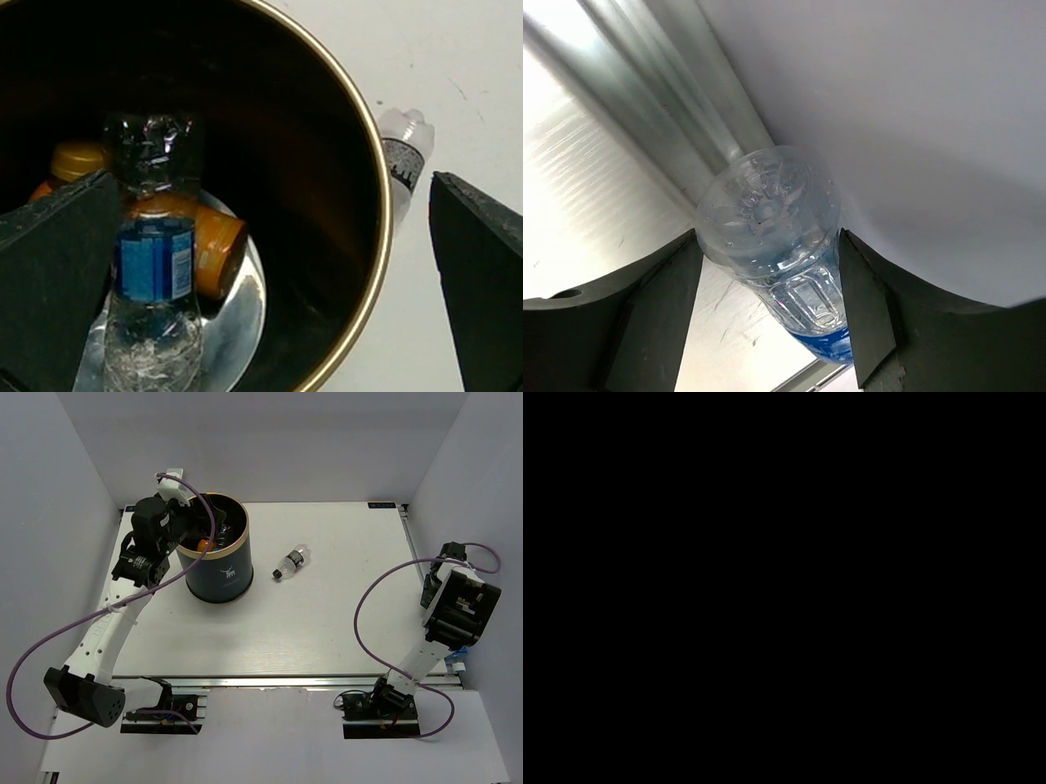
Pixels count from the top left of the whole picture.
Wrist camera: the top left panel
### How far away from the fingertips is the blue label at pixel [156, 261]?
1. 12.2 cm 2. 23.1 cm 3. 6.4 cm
2. 23.1 cm

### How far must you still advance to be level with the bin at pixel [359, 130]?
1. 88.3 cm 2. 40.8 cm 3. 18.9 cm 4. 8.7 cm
4. 8.7 cm

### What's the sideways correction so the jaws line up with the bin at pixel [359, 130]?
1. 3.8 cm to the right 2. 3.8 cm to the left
1. 3.8 cm to the right

